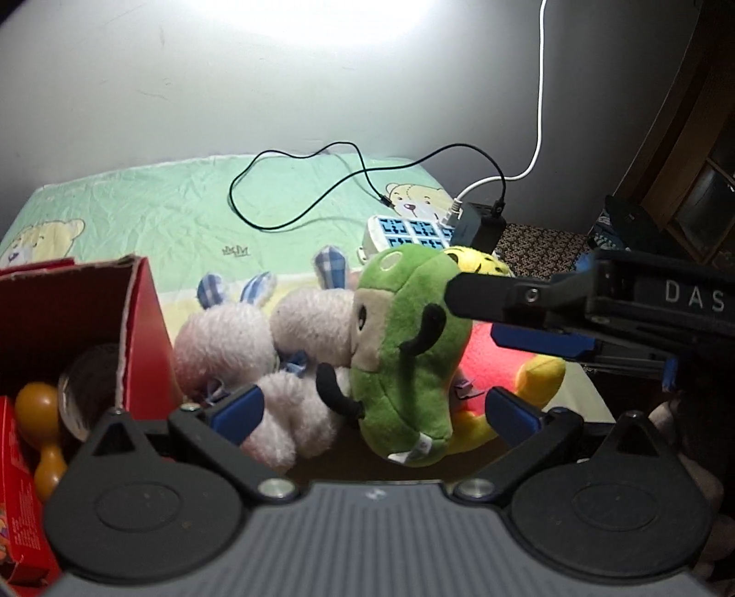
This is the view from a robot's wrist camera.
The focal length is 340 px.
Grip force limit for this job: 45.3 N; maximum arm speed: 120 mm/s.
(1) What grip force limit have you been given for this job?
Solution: My grip force limit for this job is 45.3 N.
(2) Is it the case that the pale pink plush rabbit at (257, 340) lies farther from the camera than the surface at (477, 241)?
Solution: No.
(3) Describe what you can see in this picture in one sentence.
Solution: Several plush toys, including a green one and pale ones with checked ears, sit in front of my gripper beside an open red box, with a pale green sheet, cables and a power strip behind them.
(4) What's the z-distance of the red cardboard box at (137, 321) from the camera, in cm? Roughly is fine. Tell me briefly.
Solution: Somewhere near 14 centimetres.
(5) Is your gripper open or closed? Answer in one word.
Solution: Open
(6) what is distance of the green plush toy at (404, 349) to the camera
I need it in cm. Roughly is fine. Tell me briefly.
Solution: Close to 18 centimetres.
